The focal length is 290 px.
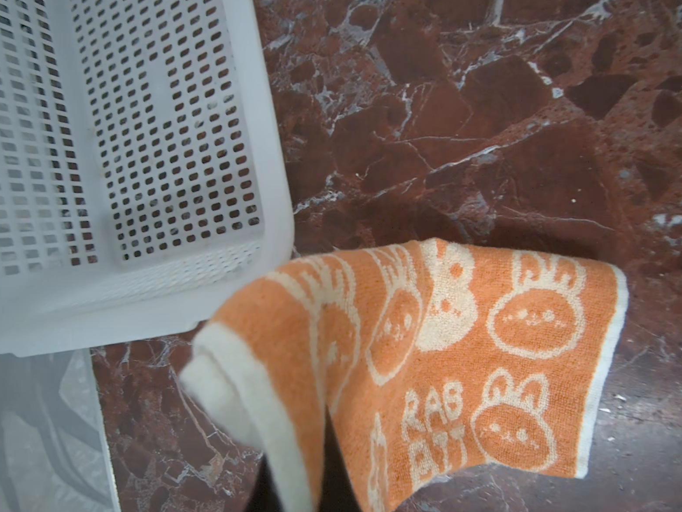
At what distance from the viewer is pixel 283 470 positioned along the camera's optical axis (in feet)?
0.212

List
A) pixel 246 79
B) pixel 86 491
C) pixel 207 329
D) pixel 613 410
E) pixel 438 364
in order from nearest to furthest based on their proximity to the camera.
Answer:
1. pixel 207 329
2. pixel 246 79
3. pixel 438 364
4. pixel 613 410
5. pixel 86 491

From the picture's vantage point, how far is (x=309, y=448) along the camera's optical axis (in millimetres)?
69

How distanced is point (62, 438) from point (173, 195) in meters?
0.323

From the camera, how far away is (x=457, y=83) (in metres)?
0.204

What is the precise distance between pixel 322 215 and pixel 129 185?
7.38 inches

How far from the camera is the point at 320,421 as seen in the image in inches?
2.99

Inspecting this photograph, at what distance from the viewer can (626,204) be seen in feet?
0.635

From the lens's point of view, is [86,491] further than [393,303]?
Yes

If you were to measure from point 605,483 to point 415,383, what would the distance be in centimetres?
14.3

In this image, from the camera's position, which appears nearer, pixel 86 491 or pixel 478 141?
pixel 478 141

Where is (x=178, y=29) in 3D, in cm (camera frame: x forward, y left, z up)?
(23.4, 13.9, 18.0)

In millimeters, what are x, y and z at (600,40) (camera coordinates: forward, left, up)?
(189, -149, 117)

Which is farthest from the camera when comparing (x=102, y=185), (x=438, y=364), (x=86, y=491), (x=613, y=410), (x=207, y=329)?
(x=86, y=491)

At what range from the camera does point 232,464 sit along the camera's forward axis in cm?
26.5

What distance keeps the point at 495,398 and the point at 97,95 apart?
39.5cm

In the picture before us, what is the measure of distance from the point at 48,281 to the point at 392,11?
330mm

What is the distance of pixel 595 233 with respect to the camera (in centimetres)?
19.8

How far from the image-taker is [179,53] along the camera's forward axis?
0.234 m

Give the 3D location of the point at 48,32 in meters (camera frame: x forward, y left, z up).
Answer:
(0.243, 0.274, 0.195)

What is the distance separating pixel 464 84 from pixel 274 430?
0.220m

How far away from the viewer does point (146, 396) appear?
27.9 centimetres

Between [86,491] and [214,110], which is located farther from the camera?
[86,491]
